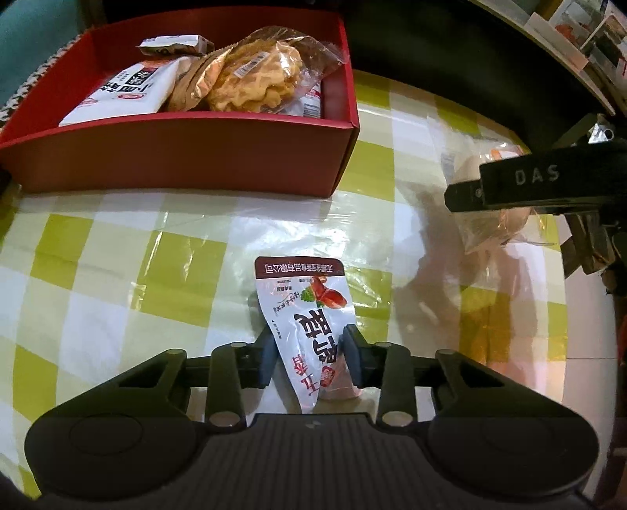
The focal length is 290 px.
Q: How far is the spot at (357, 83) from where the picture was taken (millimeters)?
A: 265 mm from the camera.
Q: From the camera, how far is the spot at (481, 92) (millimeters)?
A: The depth is 257 mm.
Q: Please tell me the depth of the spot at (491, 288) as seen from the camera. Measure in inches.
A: 8.0 in or so.
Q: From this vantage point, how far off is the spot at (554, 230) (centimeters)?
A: Somewhere near 24.0 cm.
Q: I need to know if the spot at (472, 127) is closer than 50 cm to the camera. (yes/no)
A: Yes.
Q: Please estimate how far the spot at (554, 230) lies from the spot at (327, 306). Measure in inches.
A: Roughly 11.1 in in a straight line.
